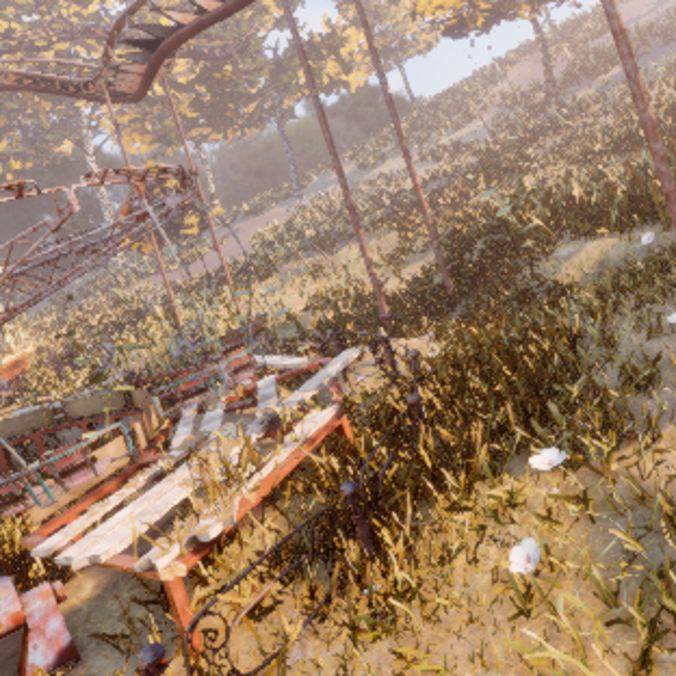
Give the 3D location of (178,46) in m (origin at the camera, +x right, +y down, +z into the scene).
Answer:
(-4.32, -7.92, 17.45)

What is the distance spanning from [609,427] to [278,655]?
324cm

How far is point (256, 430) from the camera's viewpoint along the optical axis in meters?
8.33

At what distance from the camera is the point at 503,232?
57.3 feet

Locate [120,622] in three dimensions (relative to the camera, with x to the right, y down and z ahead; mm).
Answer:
(-1948, 2426, 6633)

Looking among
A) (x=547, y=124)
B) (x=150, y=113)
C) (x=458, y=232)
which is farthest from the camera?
(x=150, y=113)

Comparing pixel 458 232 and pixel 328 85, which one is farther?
pixel 328 85

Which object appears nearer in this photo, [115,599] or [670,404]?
[670,404]

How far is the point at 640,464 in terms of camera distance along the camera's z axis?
577cm

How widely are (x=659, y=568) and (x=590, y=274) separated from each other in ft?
33.3

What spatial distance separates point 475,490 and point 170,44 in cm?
1544

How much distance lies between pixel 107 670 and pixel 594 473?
421 cm

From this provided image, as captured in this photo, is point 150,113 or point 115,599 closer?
point 115,599

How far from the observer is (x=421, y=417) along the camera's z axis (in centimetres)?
772

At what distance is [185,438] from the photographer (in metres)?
9.02

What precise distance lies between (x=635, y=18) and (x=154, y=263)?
141 ft

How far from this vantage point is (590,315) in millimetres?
8684

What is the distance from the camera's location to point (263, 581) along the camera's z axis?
19.7 ft

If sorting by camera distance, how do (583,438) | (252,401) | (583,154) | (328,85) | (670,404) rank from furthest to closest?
1. (328,85)
2. (583,154)
3. (252,401)
4. (670,404)
5. (583,438)

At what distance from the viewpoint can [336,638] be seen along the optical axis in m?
5.42

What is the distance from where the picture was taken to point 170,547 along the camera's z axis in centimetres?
585

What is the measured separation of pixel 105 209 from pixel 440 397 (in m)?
61.1

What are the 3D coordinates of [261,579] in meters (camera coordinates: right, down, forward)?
(-0.67, 1.95, 6.31)
